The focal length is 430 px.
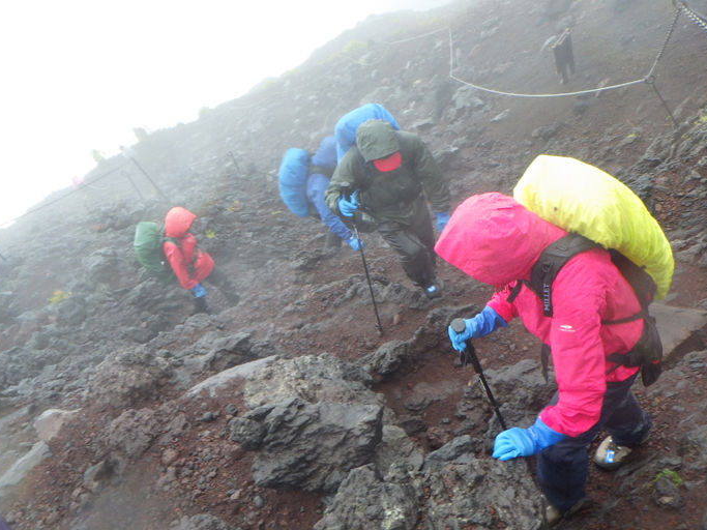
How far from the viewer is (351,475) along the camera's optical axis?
110 inches

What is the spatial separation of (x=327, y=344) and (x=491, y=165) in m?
6.83

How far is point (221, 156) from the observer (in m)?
22.3

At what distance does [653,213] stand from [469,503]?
17.0ft

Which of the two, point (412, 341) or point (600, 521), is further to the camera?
point (412, 341)

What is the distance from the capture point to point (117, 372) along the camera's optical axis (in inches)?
196

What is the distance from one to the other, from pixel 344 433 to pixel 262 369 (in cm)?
146

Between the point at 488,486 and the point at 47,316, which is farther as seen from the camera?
the point at 47,316

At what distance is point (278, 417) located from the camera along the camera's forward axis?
3420mm

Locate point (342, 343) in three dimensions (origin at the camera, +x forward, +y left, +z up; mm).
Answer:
(6338, 167, -1148)

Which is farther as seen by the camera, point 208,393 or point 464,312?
point 464,312

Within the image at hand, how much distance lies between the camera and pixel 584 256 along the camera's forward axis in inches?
88.6

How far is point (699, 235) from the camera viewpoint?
16.7ft

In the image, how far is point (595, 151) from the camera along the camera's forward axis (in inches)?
327

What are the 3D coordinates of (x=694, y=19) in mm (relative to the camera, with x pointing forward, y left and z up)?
(5415, -4318, 3119)

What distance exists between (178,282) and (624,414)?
7.69 m

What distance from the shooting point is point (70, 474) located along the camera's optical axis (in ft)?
13.7

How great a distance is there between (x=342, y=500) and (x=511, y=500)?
101cm

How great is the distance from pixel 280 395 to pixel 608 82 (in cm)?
1078

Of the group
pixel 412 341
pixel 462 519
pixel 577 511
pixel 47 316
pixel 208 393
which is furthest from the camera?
pixel 47 316

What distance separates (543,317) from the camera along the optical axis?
2571mm

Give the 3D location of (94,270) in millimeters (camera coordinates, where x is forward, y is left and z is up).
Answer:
(11207, 6704, -142)

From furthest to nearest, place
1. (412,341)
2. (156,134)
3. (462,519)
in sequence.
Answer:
(156,134)
(412,341)
(462,519)
